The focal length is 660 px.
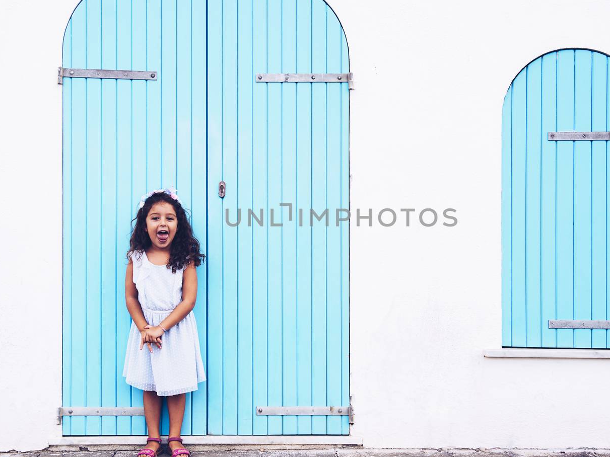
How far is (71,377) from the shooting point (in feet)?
14.6

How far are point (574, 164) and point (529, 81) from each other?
64 centimetres

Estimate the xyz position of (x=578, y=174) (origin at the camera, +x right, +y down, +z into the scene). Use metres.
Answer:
(1.84, -0.36, 4.33)

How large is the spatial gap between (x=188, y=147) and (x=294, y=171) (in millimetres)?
725

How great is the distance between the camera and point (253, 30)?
4401 mm

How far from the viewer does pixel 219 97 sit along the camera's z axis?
441 cm

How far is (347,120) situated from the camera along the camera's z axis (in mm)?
4380

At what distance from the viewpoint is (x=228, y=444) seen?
4.44 meters

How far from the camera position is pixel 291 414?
4420 millimetres

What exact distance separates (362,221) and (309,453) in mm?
1548

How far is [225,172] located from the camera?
4.42 meters

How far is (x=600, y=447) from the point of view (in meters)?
4.29

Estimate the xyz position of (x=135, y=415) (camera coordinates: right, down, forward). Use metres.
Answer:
(-1.11, 1.23, 4.44)

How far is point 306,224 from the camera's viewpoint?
4420 mm

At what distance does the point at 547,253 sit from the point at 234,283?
2.10 meters

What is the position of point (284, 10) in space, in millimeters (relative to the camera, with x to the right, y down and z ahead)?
(-134, -1456, 4391)

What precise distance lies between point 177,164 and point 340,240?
3.93 feet

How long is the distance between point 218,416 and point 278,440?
1.42 ft
